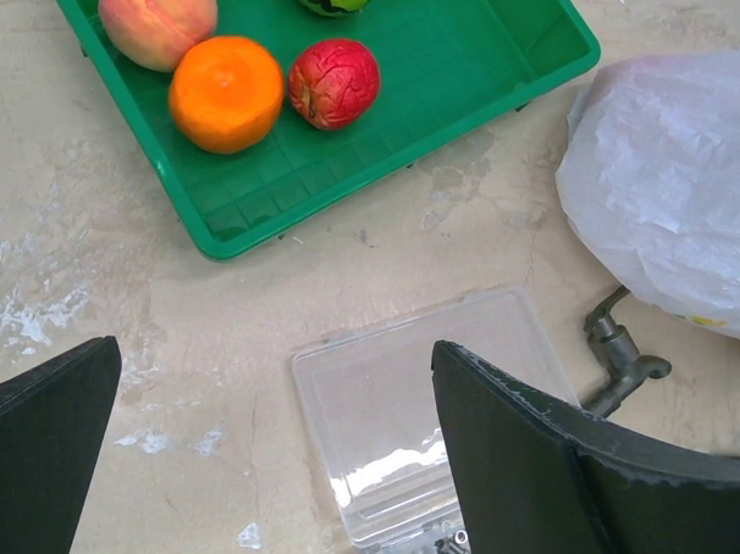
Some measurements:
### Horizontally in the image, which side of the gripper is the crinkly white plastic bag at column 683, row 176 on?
right

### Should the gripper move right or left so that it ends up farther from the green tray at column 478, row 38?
left

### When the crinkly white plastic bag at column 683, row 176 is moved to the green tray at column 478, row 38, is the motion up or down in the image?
up

